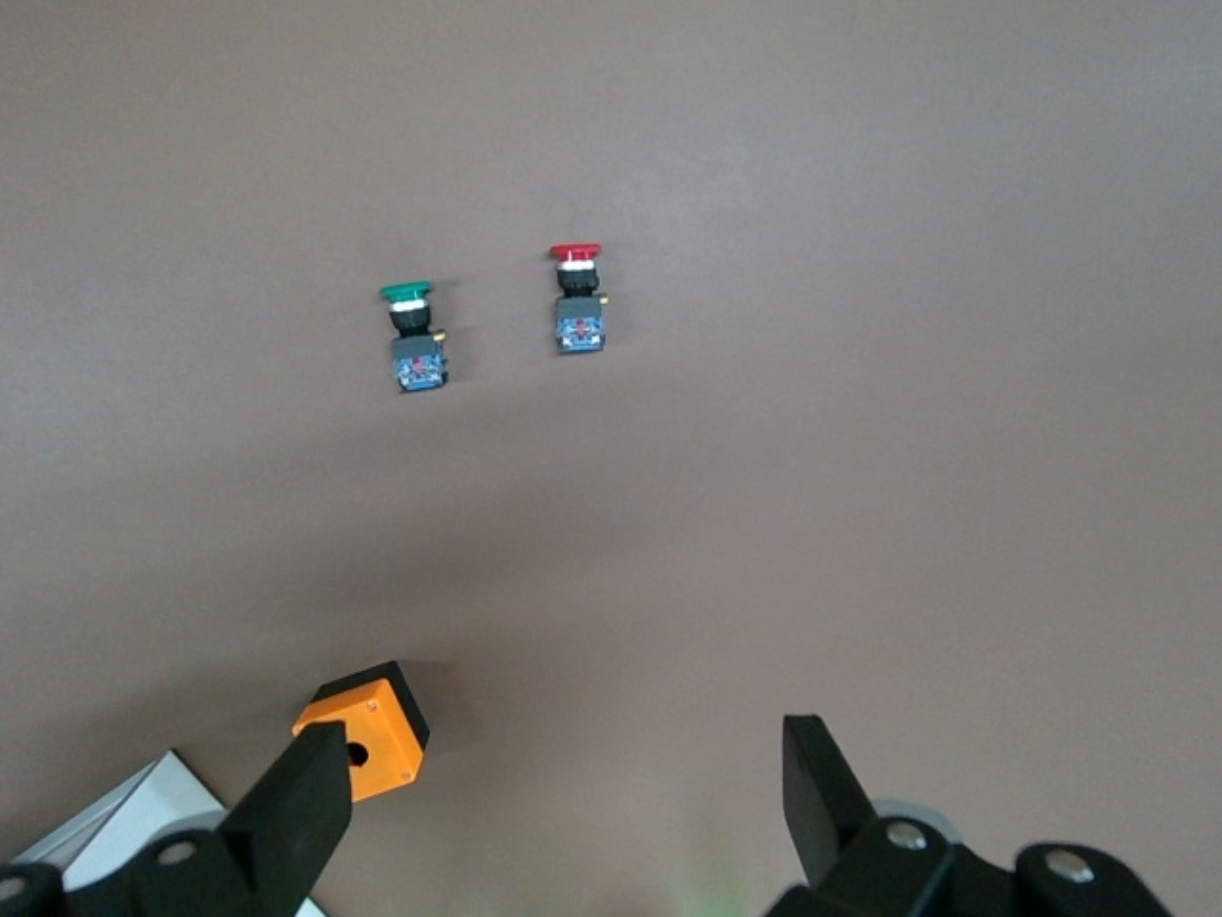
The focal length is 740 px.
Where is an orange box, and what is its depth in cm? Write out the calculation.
Position in the image: (361, 730)
Edge pixels: (337, 681), (389, 792)
Size in pixels = sqrt((389 - 337)^2 + (792 - 681)^2) = 123 px
True size ≈ 10.1 cm
Depth = focal length * true size / size in pixels = 740 * 10.1 / 123 = 60.8 cm
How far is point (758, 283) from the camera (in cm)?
57.3
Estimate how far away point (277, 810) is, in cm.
11.7
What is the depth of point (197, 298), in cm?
55.6
